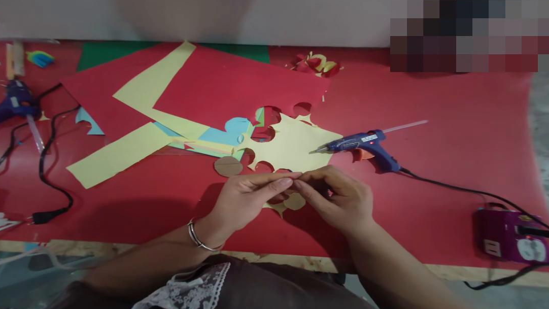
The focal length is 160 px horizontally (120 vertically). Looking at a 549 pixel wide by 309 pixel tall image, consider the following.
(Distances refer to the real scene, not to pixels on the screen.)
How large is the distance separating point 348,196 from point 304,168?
0.12m

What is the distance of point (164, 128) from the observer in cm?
28.5

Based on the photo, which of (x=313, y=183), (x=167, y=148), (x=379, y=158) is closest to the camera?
(x=313, y=183)

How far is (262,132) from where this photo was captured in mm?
314

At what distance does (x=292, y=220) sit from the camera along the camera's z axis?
281 millimetres

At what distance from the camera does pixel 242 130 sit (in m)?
0.31

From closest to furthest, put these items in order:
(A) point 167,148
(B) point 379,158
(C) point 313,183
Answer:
1. (C) point 313,183
2. (A) point 167,148
3. (B) point 379,158

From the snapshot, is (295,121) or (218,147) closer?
(218,147)

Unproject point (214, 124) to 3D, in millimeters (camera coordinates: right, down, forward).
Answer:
(-117, -77, 302)

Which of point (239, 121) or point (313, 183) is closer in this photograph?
point (313, 183)

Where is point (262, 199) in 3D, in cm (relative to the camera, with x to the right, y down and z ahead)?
(-1.5, 7.4, 19.1)

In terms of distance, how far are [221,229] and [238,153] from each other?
0.554 feet

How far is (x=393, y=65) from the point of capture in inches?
16.69

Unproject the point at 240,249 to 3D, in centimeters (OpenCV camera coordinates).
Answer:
(-6.4, 23.8, 27.4)

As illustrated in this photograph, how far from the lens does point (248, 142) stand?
29.4 centimetres

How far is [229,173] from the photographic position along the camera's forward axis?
27.8 cm

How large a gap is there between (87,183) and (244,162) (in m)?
0.30

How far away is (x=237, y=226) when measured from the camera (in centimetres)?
18.3

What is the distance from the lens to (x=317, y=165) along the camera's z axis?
0.31 meters

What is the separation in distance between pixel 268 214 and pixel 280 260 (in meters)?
0.10

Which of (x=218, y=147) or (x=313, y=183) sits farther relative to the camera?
(x=218, y=147)

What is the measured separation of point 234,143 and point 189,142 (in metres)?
0.09

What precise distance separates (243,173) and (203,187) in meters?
0.08
